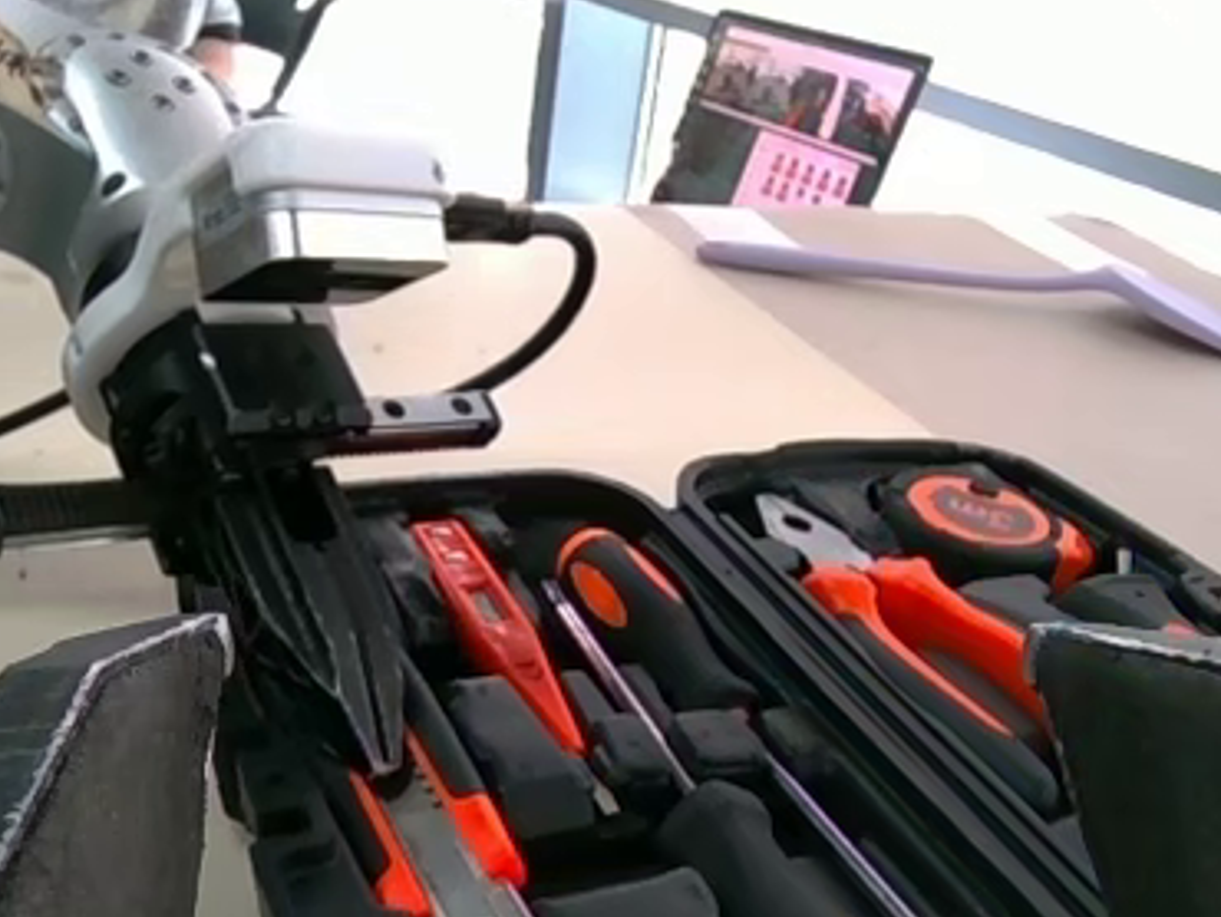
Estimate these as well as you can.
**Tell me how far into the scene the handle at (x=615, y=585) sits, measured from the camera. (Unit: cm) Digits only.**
35.0

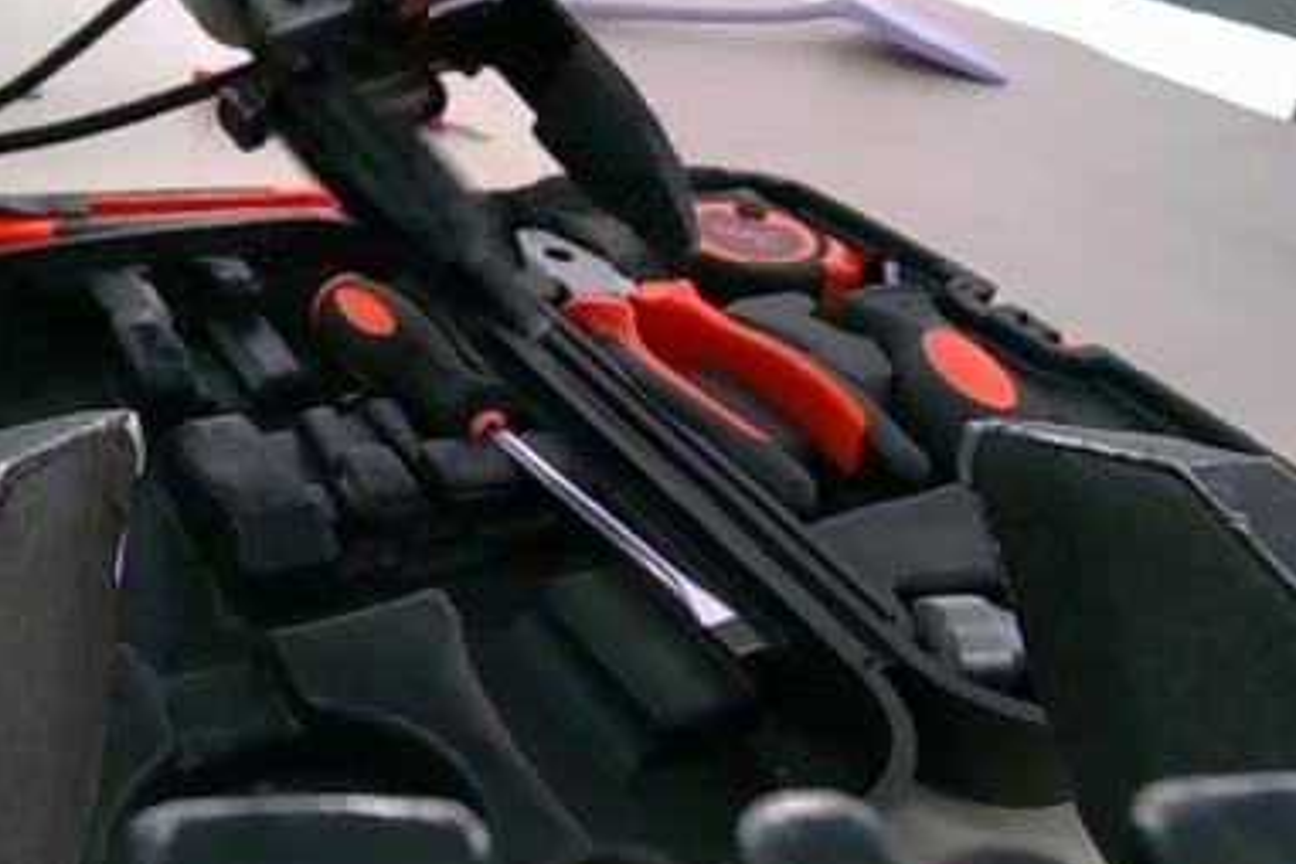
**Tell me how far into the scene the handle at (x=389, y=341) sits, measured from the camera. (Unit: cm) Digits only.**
32.3

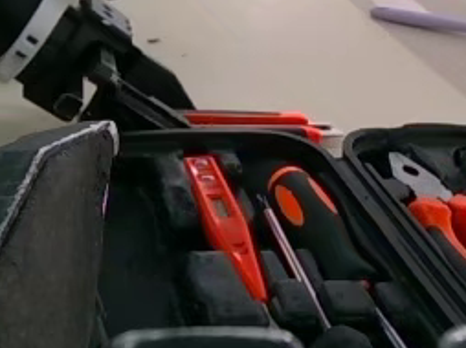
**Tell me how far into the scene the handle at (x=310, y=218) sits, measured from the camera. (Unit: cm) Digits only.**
32.3

